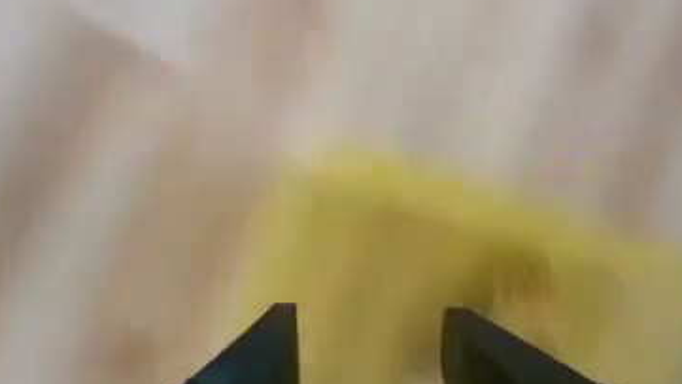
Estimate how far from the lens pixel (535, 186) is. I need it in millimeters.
Roughly 262 mm

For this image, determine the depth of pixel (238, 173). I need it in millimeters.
Roughly 222 mm

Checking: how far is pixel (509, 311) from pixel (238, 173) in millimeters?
Roughly 129 mm

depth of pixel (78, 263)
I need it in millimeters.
Roughly 206 mm

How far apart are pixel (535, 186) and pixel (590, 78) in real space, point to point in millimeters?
Roughly 52 mm

